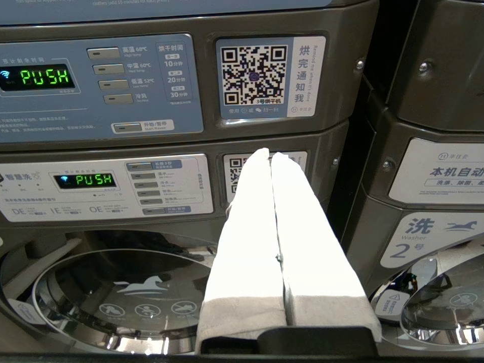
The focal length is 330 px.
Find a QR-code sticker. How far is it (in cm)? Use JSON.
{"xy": [253, 64], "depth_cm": 30.8}
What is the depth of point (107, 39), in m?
0.277
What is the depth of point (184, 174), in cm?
39.3
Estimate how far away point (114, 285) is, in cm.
62.2
